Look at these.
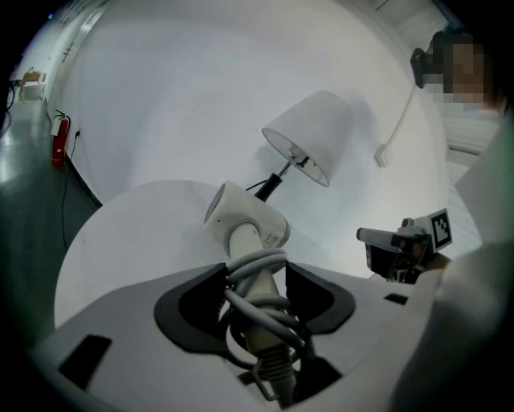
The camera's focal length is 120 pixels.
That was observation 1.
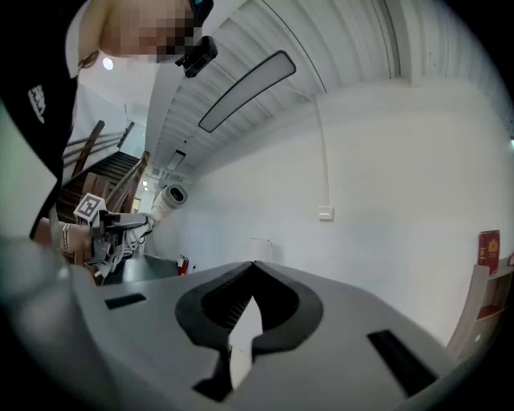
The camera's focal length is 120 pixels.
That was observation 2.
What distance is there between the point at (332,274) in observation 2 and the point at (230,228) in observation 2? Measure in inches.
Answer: I get 43.7 in.
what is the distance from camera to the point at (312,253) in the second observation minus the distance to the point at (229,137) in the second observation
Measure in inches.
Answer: Roughly -53.0 in.
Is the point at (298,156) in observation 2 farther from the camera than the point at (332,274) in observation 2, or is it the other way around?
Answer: The point at (298,156) in observation 2 is further.
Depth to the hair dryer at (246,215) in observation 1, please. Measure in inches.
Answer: 5.3 in from the camera.
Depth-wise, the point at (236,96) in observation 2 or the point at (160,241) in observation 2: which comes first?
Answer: The point at (236,96) in observation 2, by the look of it.
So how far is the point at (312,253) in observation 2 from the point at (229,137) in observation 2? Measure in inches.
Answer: Around 87.5 in, point to point.
